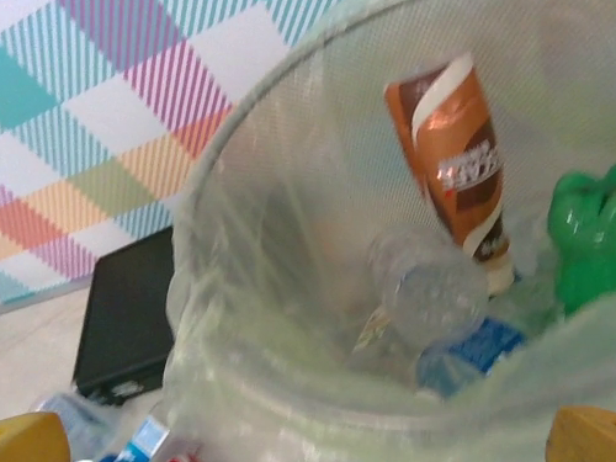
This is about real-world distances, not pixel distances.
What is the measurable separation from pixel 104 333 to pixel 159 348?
0.10m

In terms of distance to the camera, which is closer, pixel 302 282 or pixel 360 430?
pixel 360 430

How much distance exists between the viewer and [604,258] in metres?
0.25

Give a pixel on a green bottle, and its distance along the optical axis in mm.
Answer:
(612, 234), 247 mm

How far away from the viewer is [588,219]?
10.07 inches

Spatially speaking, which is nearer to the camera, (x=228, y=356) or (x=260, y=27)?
(x=228, y=356)

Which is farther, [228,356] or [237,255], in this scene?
[237,255]

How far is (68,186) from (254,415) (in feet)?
1.84

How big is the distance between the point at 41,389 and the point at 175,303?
1.873 feet

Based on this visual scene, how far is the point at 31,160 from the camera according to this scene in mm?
609

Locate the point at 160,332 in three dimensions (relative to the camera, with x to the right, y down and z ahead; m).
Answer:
(-0.165, 0.114, 0.534)

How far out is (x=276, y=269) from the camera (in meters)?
0.32

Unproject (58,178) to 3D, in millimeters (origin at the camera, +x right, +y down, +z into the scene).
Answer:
(-329, -69, 632)

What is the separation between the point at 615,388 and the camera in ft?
0.45

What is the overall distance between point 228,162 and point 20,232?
0.57 m

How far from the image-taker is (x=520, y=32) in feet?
0.96

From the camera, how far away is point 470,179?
304 mm

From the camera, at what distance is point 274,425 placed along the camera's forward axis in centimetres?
18.7
